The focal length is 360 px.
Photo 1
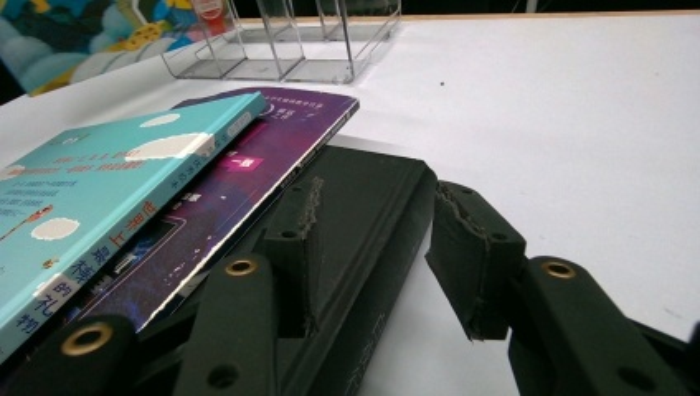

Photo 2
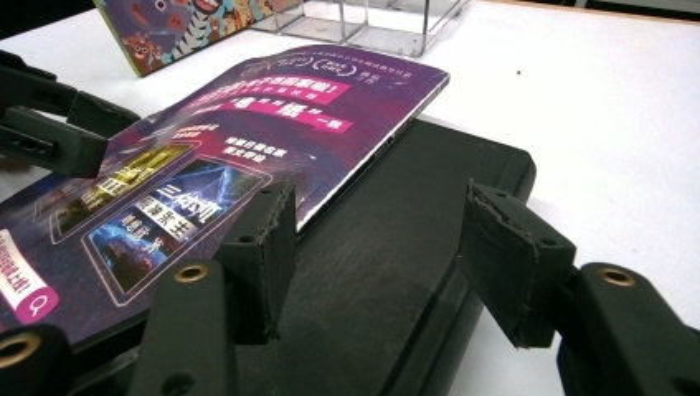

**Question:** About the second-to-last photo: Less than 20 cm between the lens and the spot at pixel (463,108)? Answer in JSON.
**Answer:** {"value": false}

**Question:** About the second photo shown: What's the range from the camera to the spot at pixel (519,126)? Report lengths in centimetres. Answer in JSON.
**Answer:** {"value_cm": 24.0}

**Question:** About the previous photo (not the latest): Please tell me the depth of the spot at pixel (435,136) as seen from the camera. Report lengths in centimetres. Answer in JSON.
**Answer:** {"value_cm": 25.5}

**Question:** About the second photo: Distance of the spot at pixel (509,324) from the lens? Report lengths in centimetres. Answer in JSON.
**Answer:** {"value_cm": 7.8}

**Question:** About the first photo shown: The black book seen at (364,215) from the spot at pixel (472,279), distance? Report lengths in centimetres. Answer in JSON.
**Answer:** {"value_cm": 8.3}

